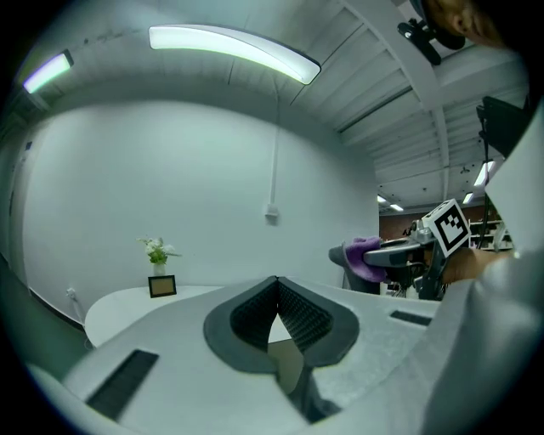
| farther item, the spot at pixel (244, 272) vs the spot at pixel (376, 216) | the spot at pixel (376, 216) |
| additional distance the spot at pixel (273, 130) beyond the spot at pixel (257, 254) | 14.6 cm |
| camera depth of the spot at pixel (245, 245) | 91.0 cm |
